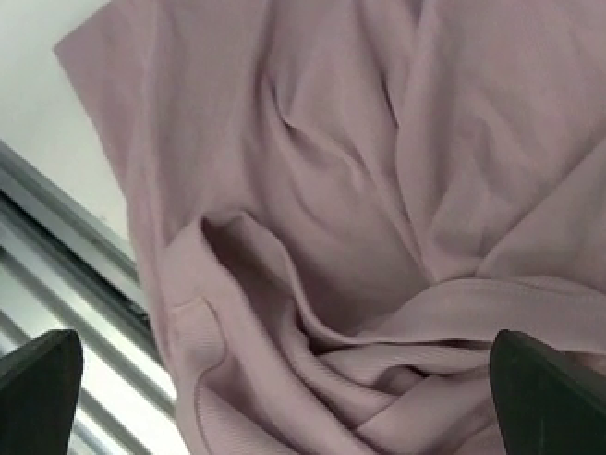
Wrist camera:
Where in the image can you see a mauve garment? column 414, row 230
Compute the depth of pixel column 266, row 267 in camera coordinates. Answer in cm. ~32.0 cm
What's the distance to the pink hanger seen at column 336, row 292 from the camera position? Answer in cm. Not in view
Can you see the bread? No
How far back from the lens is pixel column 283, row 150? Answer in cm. ~33.4 cm
